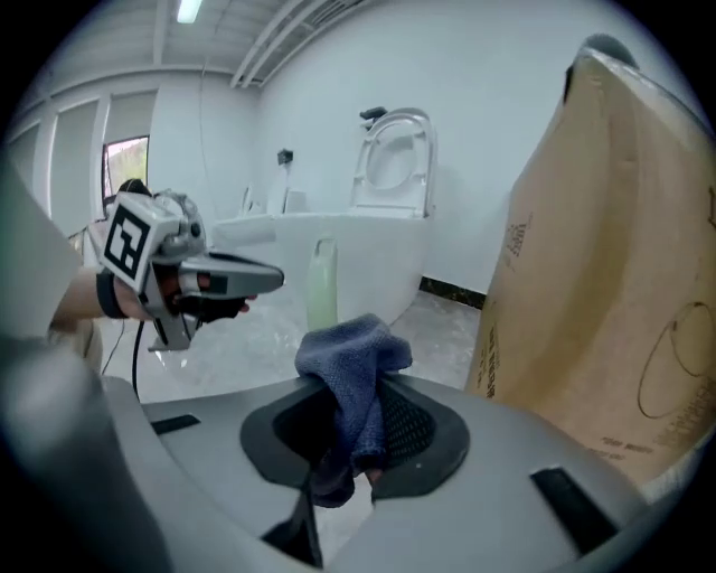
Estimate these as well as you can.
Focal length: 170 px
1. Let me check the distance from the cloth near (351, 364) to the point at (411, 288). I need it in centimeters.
Roughly 69.5 centimetres.
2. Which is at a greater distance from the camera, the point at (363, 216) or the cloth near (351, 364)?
The point at (363, 216).
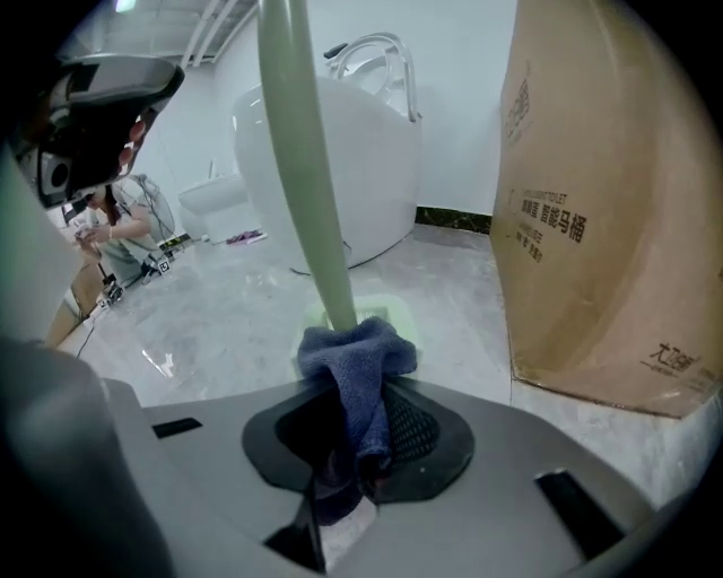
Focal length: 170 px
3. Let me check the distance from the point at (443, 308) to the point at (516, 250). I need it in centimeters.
Roughly 20.2 centimetres.
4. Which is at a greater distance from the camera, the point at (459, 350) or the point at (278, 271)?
The point at (278, 271).
